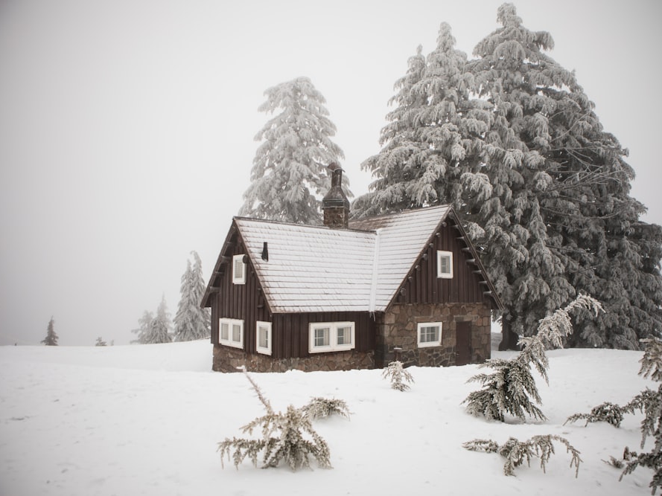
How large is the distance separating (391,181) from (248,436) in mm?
18515

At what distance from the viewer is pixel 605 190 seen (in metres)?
21.7

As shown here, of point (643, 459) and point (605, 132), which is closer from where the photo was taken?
point (643, 459)

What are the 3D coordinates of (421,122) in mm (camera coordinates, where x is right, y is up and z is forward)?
(4948, 6844, 22173)

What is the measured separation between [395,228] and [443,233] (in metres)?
2.24

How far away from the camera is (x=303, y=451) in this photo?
5.15m

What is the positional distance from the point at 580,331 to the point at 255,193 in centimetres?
1948

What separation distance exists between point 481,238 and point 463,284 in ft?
15.6

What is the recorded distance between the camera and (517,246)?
20.4 metres

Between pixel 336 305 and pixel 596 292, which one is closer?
pixel 336 305

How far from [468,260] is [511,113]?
34.7ft

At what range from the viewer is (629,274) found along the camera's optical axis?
20530mm

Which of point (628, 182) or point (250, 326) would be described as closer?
point (250, 326)

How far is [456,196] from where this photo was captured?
71.4 feet

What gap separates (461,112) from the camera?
22.7m

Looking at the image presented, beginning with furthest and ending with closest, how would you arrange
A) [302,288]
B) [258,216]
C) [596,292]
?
[258,216], [596,292], [302,288]

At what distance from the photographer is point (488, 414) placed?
7.47 metres

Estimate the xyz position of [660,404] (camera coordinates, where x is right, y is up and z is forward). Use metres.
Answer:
(3.82, -1.82, 4.65)

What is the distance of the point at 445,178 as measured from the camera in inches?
866

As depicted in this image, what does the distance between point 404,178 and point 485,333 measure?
9.62 m

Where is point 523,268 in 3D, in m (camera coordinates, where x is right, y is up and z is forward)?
(10.00, -1.05, 21.05)

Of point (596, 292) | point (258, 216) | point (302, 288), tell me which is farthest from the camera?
point (258, 216)

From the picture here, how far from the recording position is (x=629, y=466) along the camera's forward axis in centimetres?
485
